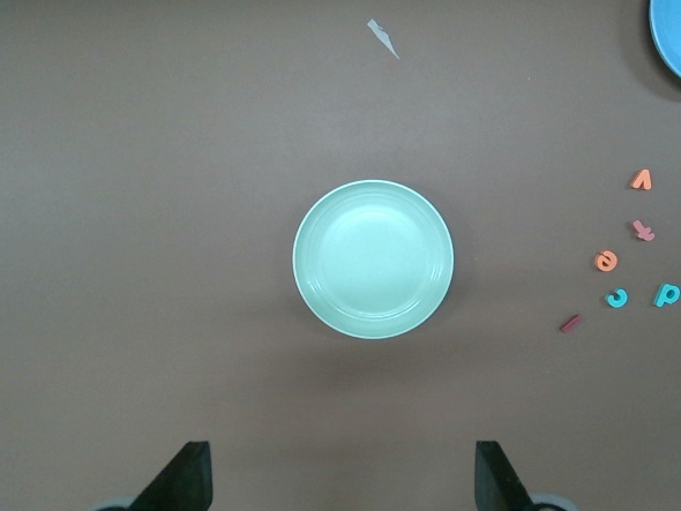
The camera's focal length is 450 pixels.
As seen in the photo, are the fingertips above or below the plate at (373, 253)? Below.
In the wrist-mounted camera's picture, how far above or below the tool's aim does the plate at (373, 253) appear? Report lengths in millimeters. 63 millimetres up.
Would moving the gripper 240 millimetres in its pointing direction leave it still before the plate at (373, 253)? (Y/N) Y.
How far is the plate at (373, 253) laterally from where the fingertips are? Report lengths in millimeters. 10 millimetres to the right.
